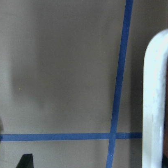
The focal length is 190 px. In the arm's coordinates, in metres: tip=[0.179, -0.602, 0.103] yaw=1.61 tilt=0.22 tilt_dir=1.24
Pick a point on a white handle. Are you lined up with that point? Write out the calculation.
White handle: pixel (154, 108)
Where the gripper would land: (69, 116)
Error right in the picture ≈ 0.033 m
Error up in the picture ≈ 0.051 m
Picture right, in the arm's axes = (cos(yaw), sin(yaw)) = (cos(1.61), sin(1.61)) = (-0.039, 0.999)
Picture up, in the arm's axes = (-sin(yaw), cos(yaw)) = (-0.999, -0.039)
Move = error right * picture right + error up * picture up = 0.033 * (-0.039, 0.999) + 0.051 * (-0.999, -0.039) = (-0.052, 0.031) m
New position = tip + move = (0.179, -0.602) + (-0.052, 0.031) = (0.127, -0.571) m
Length of the move = sqrt((-0.052)^2 + 0.031^2) = 0.061 m
Lined up (within 0.02 m)? 0.061 >= 0.02, so no
